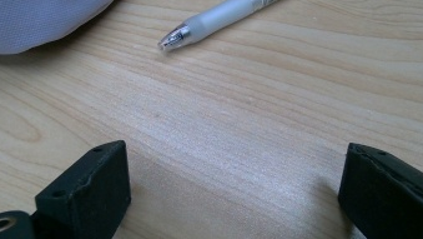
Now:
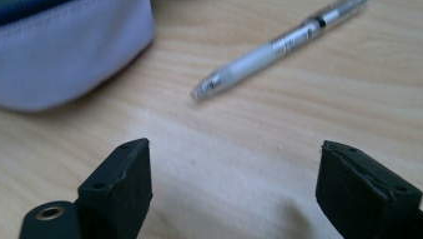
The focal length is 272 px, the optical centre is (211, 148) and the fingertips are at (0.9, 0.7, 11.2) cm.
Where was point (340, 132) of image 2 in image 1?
[316, 85]
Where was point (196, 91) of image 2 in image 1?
[163, 43]
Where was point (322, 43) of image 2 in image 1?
out of view
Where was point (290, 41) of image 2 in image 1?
out of view
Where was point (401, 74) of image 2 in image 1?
[388, 27]
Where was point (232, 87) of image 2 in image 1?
[203, 40]
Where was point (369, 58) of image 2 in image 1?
[356, 10]
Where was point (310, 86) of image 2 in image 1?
[287, 40]
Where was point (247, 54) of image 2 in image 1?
[221, 4]
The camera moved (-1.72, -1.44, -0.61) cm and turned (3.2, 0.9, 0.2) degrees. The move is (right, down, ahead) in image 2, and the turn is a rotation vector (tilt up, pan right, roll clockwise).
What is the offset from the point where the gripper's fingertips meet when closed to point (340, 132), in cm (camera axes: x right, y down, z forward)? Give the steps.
Same point in image 1: (316, 85)
Lens distortion: small
With the camera's turn undone = (316, 85) rotated by (-3.2, -0.9, -0.2) degrees = (310, 101)
Shift in y = 101 - 132 = -31 px
Pixels from centre = 101 - 148 = -47 px
Depth = (focal length * move down - pixels from centre * move ahead) / shift = (272 * (-1.44) - (-47) * (-0.61)) / (-31) = (-391.68 - 28.67) / (-31) = -420.35 / (-31) = 13.6 cm
Right of the camera = (x - centre x) * depth / focal length = (340 - 211) * 13.6 / 272 = 6.4 cm
Down from the camera = (y - centre y) * depth / focal length = (132 - 148) * 13.6 / 272 = -0.8 cm
From the fingertips = (right, down, depth) - fingertips = (6.4, -0.8, 13.6) - (0.9, 0.7, 11.2) = (5.5, -1.5, 2.4) cm
Would the fingertips close on that exact spot? no
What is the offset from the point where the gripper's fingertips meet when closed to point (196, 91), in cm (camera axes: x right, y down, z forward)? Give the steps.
Same point in image 1: (163, 43)
Lens distortion: small
With the camera's turn undone = (163, 43) rotated by (-3.2, -0.9, -0.2) degrees = (159, 60)
Shift in x = 159 - 196 = -37 px
Pixels from centre = 159 - 211 = -52 px
Depth = (focal length * move right - pixels from centre * move ahead) / shift = (272 * (-1.72) - (-52) * (-0.61)) / (-37) = (-467.84 - 31.72) / (-37) = -499.56 / (-37) = 13.5 cm
Right of the camera = (x - centre x) * depth / focal length = (196 - 211) * 13.5 / 272 = -0.7 cm
Down from the camera = (y - centre y) * depth / focal length = (91 - 148) * 13.5 / 272 = -2.8 cm
From the fingertips = (right, down, depth) - fingertips = (-0.7, -2.8, 13.5) - (0.9, 0.7, 11.2) = (-1.6, -3.5, 2.3) cm
Would the fingertips close on that exact spot? no
